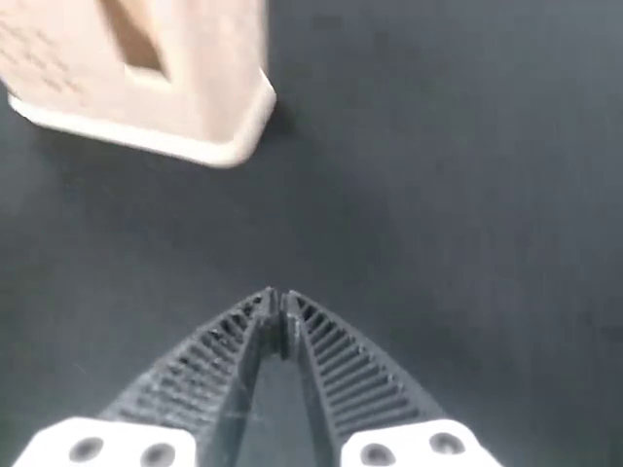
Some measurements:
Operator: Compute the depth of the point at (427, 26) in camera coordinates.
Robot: 272 millimeters
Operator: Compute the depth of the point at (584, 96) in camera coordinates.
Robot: 251 millimeters
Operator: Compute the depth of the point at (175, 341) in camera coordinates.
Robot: 200 millimeters
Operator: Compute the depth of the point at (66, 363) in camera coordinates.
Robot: 197 millimeters
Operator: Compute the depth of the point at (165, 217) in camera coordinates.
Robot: 224 millimeters
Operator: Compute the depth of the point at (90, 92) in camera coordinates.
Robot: 221 millimeters
